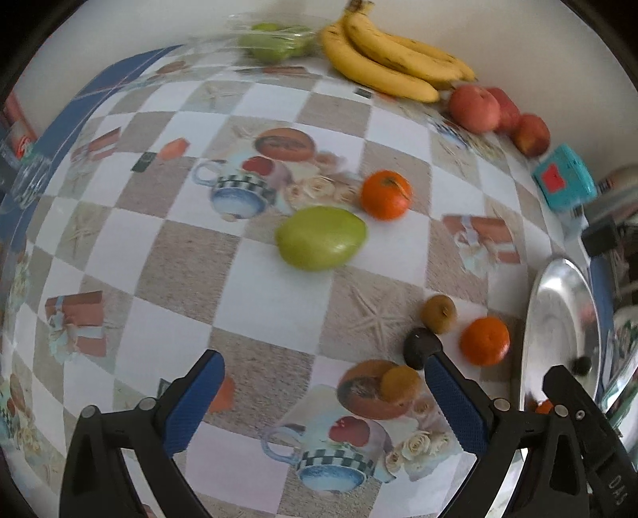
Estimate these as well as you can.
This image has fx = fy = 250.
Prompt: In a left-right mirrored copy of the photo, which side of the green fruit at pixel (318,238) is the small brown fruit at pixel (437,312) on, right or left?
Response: left

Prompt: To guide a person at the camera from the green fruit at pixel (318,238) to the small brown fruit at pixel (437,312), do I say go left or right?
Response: right

